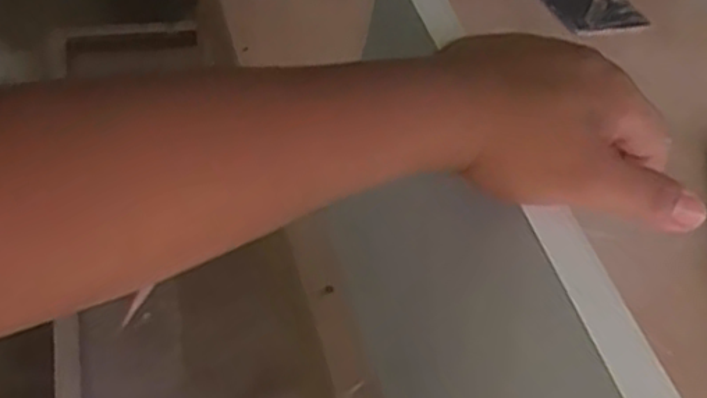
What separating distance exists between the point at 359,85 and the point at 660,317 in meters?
0.417

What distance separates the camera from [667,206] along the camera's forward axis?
14.71 inches

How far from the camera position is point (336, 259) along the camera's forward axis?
0.643m

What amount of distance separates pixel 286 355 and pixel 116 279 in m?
0.894

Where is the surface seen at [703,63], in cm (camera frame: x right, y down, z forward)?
(38.2, -14.9, 93.5)

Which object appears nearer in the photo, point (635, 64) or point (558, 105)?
point (558, 105)

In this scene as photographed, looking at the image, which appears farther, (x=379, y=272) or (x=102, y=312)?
(x=102, y=312)

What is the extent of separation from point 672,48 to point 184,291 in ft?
2.386

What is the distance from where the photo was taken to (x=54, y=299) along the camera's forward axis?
283mm

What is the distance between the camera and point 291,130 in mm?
317

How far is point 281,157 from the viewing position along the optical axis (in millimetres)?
317

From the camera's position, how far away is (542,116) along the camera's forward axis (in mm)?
367

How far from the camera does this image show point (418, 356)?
578 mm

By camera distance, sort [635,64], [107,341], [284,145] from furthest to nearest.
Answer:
[107,341] > [635,64] > [284,145]

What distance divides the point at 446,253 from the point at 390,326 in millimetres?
65

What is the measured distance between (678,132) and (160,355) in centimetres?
73.5

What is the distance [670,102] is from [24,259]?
2.412ft

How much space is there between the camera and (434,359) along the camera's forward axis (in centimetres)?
57.1

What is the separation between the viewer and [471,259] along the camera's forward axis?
587 mm

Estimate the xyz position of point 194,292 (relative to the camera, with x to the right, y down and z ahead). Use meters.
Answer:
(-0.235, 0.138, 1.207)

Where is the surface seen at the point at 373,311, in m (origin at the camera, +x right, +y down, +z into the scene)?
(0.014, 0.082, 0.611)

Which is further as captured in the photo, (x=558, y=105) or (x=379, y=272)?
(x=379, y=272)

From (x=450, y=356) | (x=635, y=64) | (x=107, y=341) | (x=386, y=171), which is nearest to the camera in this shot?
(x=386, y=171)
